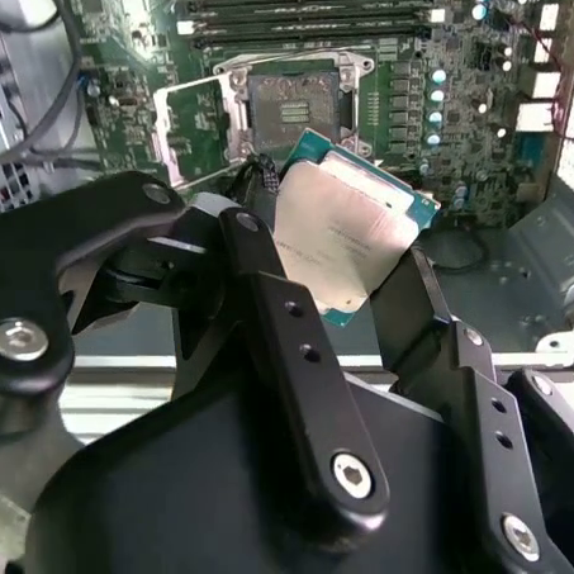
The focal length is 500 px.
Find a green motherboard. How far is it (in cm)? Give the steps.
Pixel: (213, 63)
Endpoints: (86, 95), (516, 95)
Apparent span = 516 - 86 = 430 px
True span ~ 28.3 cm
Depth = focal length * true span / apparent span = 500 * 28.3 / 430 = 32.9 cm
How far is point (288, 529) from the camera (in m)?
0.062
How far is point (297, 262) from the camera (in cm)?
15.6
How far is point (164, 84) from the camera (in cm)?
33.2
